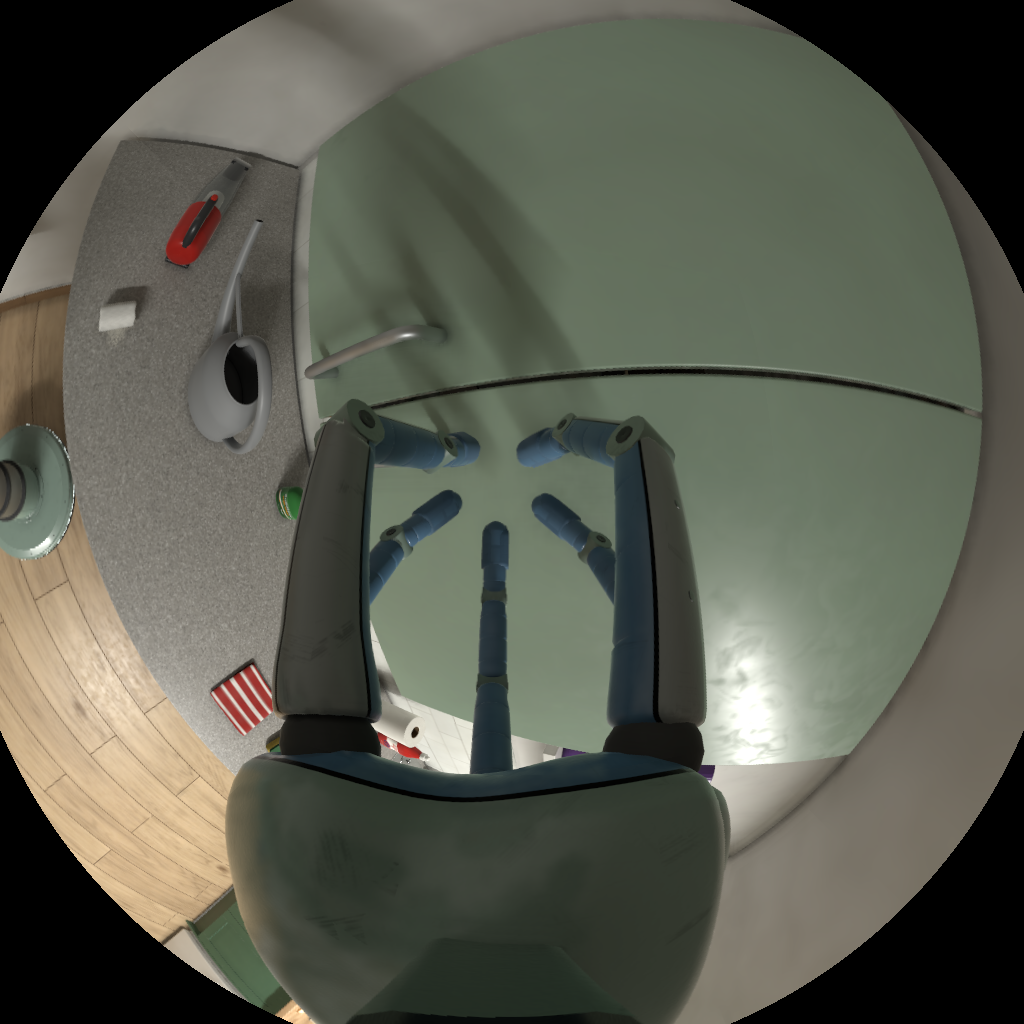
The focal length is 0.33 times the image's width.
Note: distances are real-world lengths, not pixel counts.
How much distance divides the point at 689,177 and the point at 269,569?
982 millimetres

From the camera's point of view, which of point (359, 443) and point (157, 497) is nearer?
point (359, 443)

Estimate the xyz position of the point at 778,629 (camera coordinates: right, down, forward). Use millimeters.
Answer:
(188, 83, 174)

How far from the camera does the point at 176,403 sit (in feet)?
1.405

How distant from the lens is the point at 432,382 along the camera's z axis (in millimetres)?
220

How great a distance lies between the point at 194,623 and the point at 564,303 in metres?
0.881

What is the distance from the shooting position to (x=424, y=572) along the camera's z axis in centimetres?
28.4

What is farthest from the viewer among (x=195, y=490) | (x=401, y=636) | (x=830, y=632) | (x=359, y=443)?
(x=195, y=490)

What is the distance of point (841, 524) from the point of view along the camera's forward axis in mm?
138

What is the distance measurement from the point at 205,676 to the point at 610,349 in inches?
37.53

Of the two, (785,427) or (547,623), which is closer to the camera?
(785,427)

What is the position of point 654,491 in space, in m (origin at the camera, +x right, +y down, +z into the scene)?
(0.028, -0.004, 0.062)

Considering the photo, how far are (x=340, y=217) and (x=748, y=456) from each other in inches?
15.15

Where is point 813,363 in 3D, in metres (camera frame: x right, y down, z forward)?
(0.169, -0.083, 0.120)

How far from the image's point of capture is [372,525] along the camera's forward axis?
29.3cm

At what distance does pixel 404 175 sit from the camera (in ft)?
0.541

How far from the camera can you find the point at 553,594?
238 mm

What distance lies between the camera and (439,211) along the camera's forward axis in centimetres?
17.0

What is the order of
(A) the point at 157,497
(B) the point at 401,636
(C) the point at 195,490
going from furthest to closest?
(C) the point at 195,490, (A) the point at 157,497, (B) the point at 401,636

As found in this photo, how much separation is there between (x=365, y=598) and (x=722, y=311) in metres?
0.204

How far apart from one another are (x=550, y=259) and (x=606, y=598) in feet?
0.736

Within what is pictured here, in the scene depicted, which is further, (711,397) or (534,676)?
(534,676)

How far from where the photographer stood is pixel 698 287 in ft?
0.444
